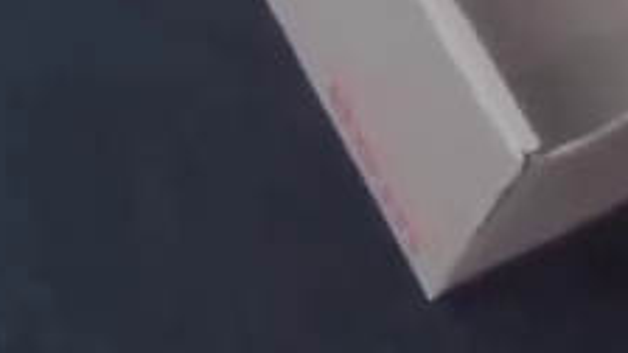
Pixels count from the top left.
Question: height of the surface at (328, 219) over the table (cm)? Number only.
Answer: 0

